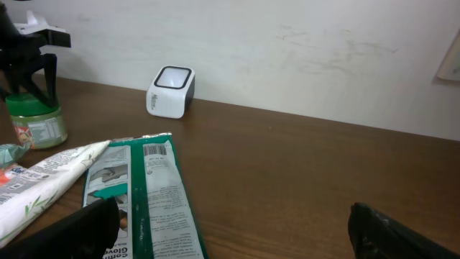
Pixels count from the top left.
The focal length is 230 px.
Operator: Scanning this photo from top to bottom, which do you reach first, the green-lidded jar at [39, 125] or the teal packet at [133, 173]?
Robot: the green-lidded jar
Operator: A point further along the ray from the barcode at [152, 150] past the green-lidded jar at [39, 125] lies on which side of the green-lidded jar at [39, 125], left or right?
Robot: left
Operator: If the teal packet at [133, 173] were nudged slightly to the right in the image, would the gap between it and the green-lidded jar at [39, 125] in the photo shrink?
Robot: no
Operator: When the teal packet at [133, 173] is dragged toward the photo's centre, which side of it leads, right or left?
Robot: right
